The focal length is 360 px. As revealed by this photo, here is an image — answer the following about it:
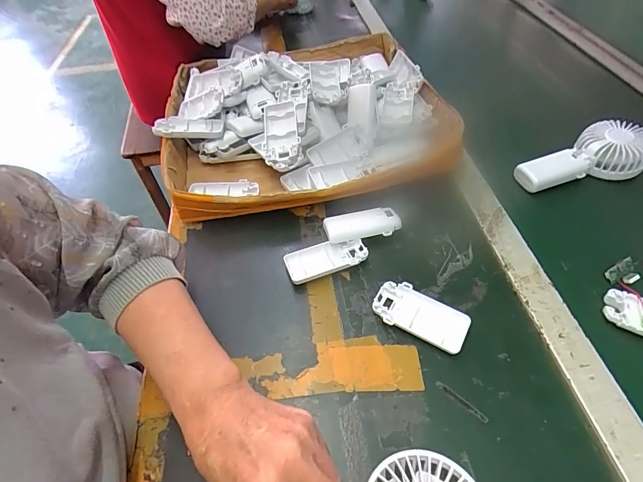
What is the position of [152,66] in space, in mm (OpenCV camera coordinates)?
(-340, -353, 734)

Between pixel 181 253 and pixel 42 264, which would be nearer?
pixel 42 264

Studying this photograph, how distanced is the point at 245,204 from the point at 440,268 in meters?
0.248

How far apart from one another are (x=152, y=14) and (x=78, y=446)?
0.714 metres

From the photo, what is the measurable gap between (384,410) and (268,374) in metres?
0.115

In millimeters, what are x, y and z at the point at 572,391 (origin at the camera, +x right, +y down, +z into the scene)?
(232, 139, 335)

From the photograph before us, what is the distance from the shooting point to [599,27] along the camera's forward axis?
1.009m

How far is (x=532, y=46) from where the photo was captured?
4.600ft

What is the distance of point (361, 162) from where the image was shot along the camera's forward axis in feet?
1.652

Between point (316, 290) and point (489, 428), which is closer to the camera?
point (489, 428)

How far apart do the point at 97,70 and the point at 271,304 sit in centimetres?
212.9

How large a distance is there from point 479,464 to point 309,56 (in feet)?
2.269

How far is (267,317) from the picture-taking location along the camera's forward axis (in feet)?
1.300

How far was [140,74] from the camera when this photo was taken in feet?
2.524

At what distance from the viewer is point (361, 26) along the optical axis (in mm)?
909

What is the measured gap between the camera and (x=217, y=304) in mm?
404

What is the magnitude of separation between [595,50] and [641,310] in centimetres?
61.7

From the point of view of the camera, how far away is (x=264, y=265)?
44.1 cm

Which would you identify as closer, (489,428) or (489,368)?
(489,428)

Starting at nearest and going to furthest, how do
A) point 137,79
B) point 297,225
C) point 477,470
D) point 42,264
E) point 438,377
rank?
point 42,264
point 477,470
point 438,377
point 297,225
point 137,79

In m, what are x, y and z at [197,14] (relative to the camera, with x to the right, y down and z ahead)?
(-0.210, -0.385, 0.617)

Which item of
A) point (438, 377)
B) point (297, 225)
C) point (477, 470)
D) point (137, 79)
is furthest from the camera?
point (137, 79)

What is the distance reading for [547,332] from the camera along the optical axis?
1.209ft
